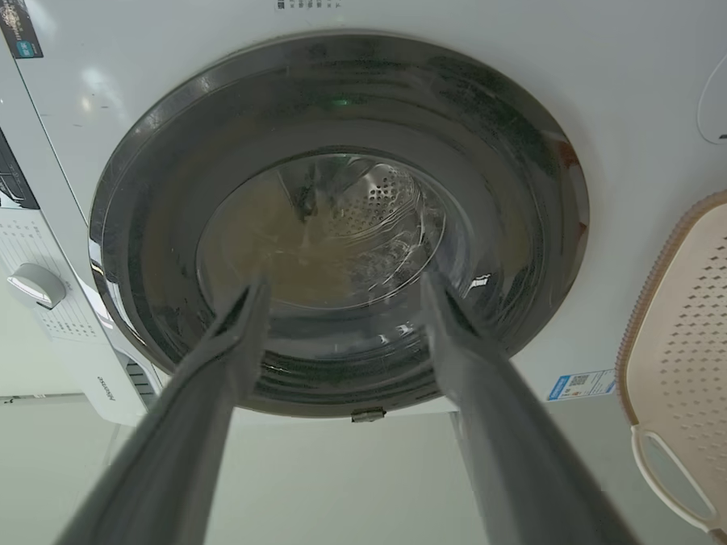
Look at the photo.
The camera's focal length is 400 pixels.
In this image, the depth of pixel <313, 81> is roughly 265 mm.
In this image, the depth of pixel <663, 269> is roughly 422 mm.
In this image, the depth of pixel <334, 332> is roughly 537 mm.
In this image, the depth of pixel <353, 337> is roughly 542 mm.
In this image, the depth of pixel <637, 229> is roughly 460 mm.
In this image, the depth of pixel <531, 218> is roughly 382 mm.
